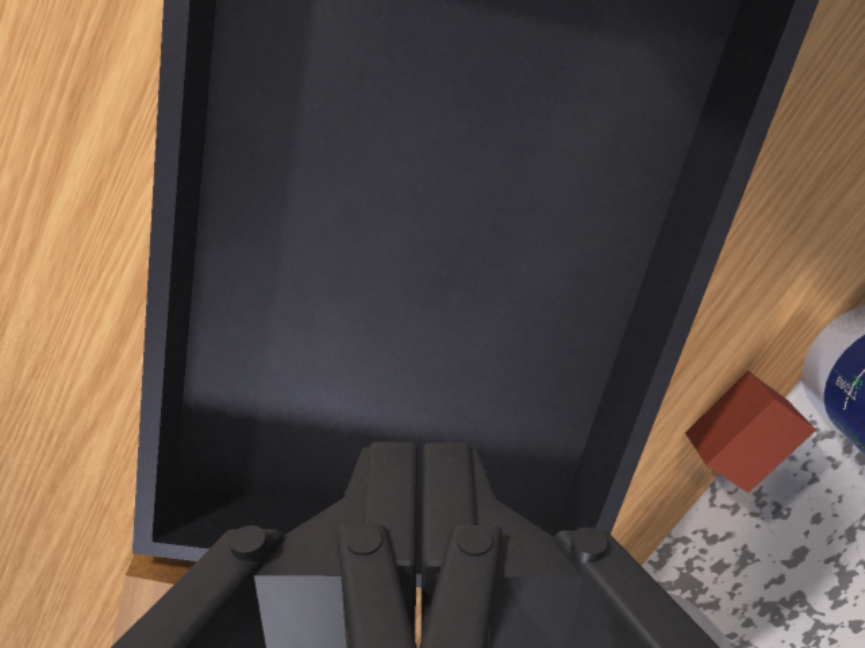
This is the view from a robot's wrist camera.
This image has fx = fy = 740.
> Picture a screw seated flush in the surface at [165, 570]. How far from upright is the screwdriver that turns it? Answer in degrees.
around 90 deg
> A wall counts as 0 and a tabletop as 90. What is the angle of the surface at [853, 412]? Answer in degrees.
around 0 deg
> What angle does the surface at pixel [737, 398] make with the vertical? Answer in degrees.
around 0 deg
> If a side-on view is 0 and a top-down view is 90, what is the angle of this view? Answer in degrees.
around 65 deg
